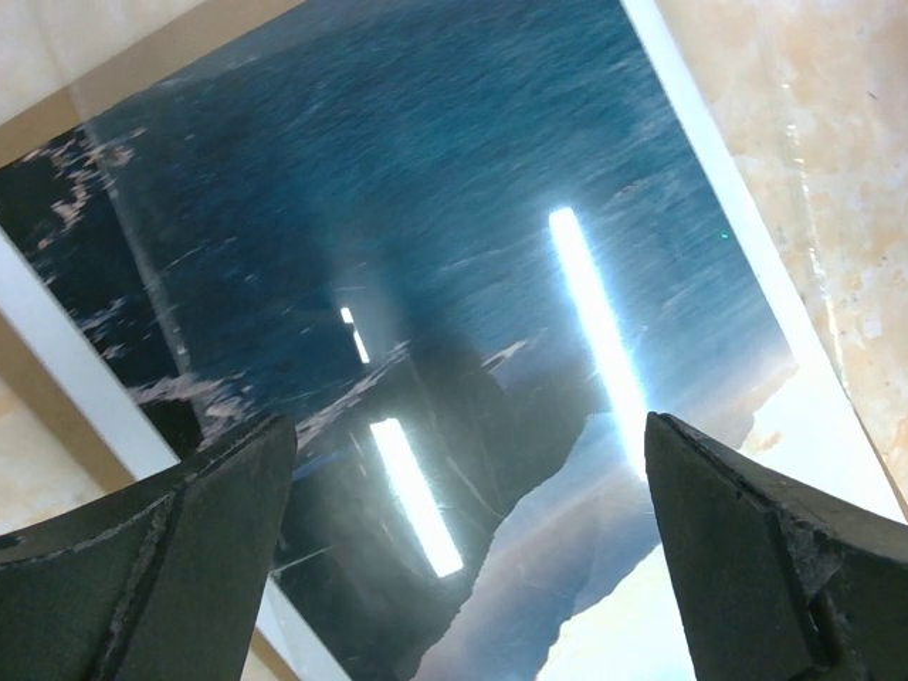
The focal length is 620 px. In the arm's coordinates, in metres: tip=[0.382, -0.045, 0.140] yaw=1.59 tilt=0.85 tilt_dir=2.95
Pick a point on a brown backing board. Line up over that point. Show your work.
Brown backing board: pixel (10, 356)
Going straight down, the gripper lands at: (403, 372)
Error right in the picture ≈ -0.148 m
Error up in the picture ≈ 0.009 m
Picture right, in the arm's axes = (cos(yaw), sin(yaw)) = (cos(1.59), sin(1.59)) = (-0.019, 1.000)
Picture up, in the arm's axes = (-sin(yaw), cos(yaw)) = (-1.000, -0.019)
Move = error right × picture right + error up × picture up = -0.148 × (-0.019, 1.000) + 0.009 × (-1.000, -0.019) = (-0.006, -0.148) m
Goal = tip + move = (0.382, -0.045) + (-0.006, -0.148) = (0.376, -0.193) m
Distance to move = √((-0.006)² + (-0.148)²) = 0.148 m
Lined up to begin with (within 0.02 m)? 0.148 ≥ 0.02, so no
